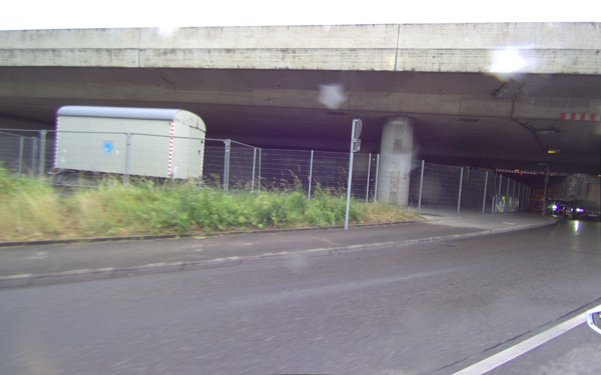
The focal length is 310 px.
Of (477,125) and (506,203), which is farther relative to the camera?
(506,203)

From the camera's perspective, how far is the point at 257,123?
72.8ft

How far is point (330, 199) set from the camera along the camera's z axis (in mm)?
10177

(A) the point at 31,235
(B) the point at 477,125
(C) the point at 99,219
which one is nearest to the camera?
(A) the point at 31,235

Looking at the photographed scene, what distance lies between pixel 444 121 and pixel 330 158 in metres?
21.8

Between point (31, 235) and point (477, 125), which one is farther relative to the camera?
point (477, 125)

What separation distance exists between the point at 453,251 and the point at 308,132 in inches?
749

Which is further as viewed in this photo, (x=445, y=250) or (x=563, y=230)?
(x=563, y=230)

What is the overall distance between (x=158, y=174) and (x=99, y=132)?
3969 millimetres

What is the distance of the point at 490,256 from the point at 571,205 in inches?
888

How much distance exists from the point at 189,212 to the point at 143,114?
17.6 ft

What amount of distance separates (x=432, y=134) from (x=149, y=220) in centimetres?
1864

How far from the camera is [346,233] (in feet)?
27.2

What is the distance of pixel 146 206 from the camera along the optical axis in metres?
7.47

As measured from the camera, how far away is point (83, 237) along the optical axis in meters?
6.23

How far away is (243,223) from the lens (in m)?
8.07

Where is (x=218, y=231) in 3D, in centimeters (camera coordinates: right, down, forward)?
(-206, 98, 751)

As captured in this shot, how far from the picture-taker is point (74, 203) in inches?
279

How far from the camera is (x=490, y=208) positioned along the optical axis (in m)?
16.2

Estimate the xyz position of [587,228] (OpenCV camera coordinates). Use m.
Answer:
(11.49, 1.52, 12.45)

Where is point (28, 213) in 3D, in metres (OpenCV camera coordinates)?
(-5.67, 0.47, 6.38)

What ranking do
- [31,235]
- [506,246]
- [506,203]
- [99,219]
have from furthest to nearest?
1. [506,203]
2. [506,246]
3. [99,219]
4. [31,235]

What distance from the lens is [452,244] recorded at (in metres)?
8.18
